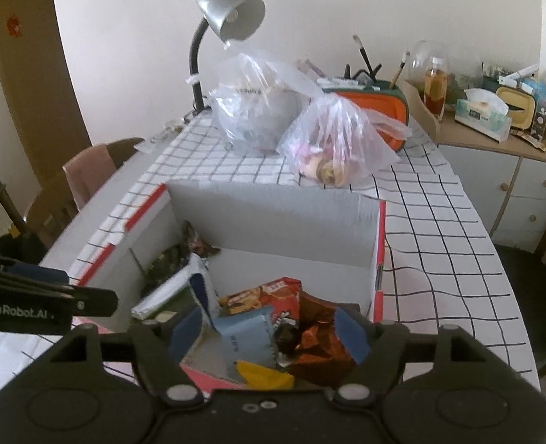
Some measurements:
- How far away from the viewer does the surface at column 101, row 83 sit?
[a] 4017 millimetres [b] 1899 millimetres [c] 897 millimetres
- c
- Tell me the distance from the camera to the surface at column 166, row 159.
[a] 638 millimetres [b] 1072 millimetres [c] 1802 millimetres
- a
- Which is the more distant of the surface at column 321, row 383 and the surface at column 89, row 305?
[a] the surface at column 321, row 383 [b] the surface at column 89, row 305
- a
- Quick one: depth of the surface at column 451, row 114?
[a] 167 millimetres [b] 699 millimetres [c] 1431 millimetres [d] 342 millimetres
- b
- Please report the distance between the lens and the surface at column 124, row 272.
[a] 295 millimetres [b] 430 millimetres
- a
